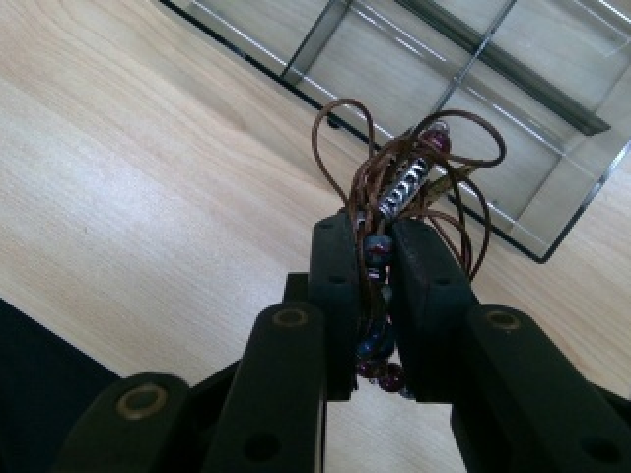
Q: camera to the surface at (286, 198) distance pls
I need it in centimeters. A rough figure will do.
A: Depth: 20 cm.
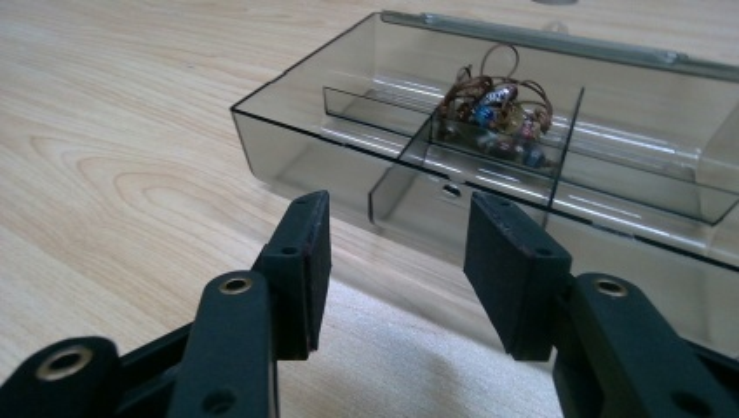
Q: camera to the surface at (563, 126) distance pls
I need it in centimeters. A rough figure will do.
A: Depth: 21 cm.
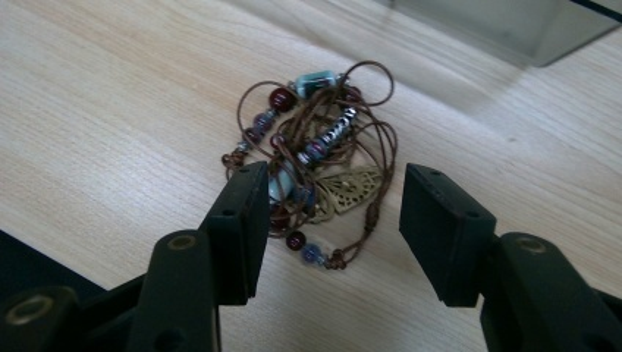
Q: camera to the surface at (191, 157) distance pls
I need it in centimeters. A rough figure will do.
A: Depth: 13 cm.
